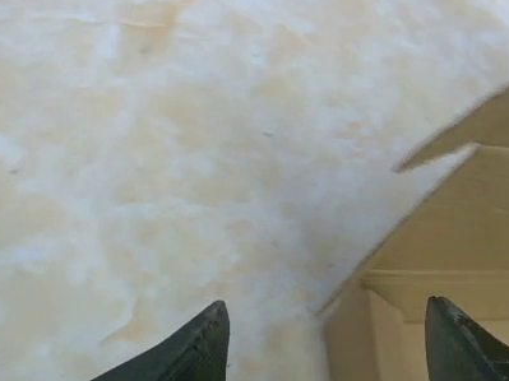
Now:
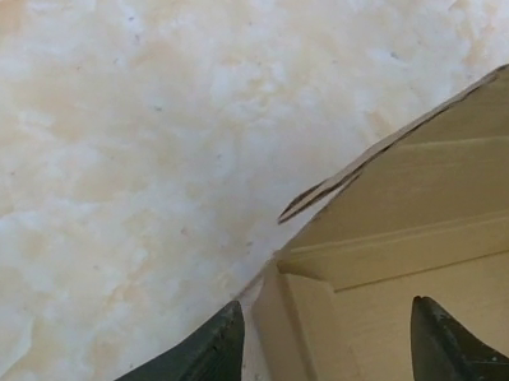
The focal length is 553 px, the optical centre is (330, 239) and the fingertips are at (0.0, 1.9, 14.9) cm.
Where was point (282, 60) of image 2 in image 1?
[381, 110]
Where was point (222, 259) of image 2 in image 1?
[305, 274]
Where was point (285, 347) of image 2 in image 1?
[353, 360]
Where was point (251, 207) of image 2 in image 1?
[337, 232]
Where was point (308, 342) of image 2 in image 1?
[379, 355]
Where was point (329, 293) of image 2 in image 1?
[400, 322]
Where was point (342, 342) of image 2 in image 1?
[405, 368]
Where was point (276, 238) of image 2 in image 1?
[356, 260]
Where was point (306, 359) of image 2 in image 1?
[375, 371]
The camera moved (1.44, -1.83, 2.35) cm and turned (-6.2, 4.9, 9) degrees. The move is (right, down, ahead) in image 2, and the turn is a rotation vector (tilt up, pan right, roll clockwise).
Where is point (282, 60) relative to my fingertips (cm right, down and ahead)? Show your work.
Match in image 1: (381, 110)
Lens distortion: small
With the camera's turn undone = (381, 110) rotated by (6.2, -4.9, -9) degrees = (308, 43)
Parallax in x = 308 - 282 = 26 px
Pixels from centre = 308 - 330 = -22 px
Depth = (focal length * move right - pixels from centre * move ahead) / parallax = (553 * 1.44 - (-22) * 2.35) / 26 = (796.32 - (-51.7)) / 26 = 848.02 / 26 = 32.6 cm
Right of the camera = (x - centre x) * depth / focal length = (282 - 330) * 32.6 / 553 = -2.8 cm
Down from the camera = (y - centre y) * depth / focal length = (60 - 239) * 32.6 / 553 = -10.6 cm
From the fingertips = (right, down, depth) - fingertips = (-2.8, -10.6, 32.6) - (0.0, 1.9, 14.9) = (-2.8, -12.5, 17.7) cm
Between the fingers? no
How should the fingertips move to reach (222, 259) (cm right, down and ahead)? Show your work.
Match in image 1: (305, 274)
Lens distortion: small
With the camera's turn undone = (305, 274) rotated by (6.2, -4.9, -9) degrees = (259, 222)
Parallax in x = 259 - 222 = 37 px
Pixels from centre = 259 - 330 = -71 px
Depth = (focal length * move right - pixels from centre * move ahead) / parallax = (553 * 1.44 - (-71) * 2.35) / 37 = (796.32 - (-166.85)) / 37 = 963.17 / 37 = 26.0 cm
Right of the camera = (x - centre x) * depth / focal length = (222 - 330) * 26.0 / 553 = -5.1 cm
Down from the camera = (y - centre y) * depth / focal length = (259 - 239) * 26.0 / 553 = 0.9 cm
From the fingertips = (right, down, depth) - fingertips = (-5.1, 0.9, 26.0) - (0.0, 1.9, 14.9) = (-5.1, -1.0, 11.1) cm
Between the fingers? no
